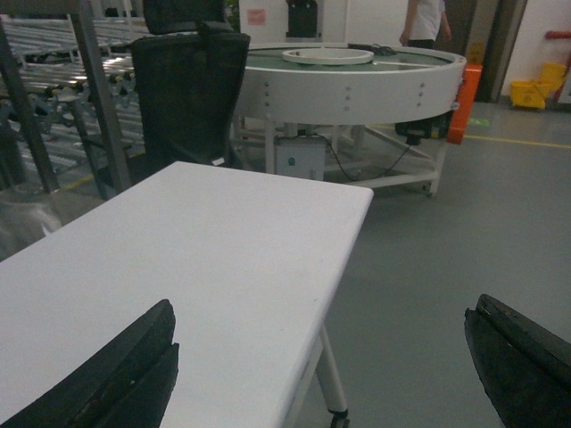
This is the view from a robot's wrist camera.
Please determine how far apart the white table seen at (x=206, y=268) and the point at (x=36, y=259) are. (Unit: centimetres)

26.6

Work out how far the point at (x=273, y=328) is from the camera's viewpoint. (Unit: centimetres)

42.6

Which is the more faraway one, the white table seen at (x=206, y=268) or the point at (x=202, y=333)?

white table seen at (x=206, y=268)

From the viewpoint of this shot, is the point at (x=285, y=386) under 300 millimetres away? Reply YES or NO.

NO.

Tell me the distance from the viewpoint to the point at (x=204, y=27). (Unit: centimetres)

113.3

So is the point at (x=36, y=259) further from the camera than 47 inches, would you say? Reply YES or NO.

NO.

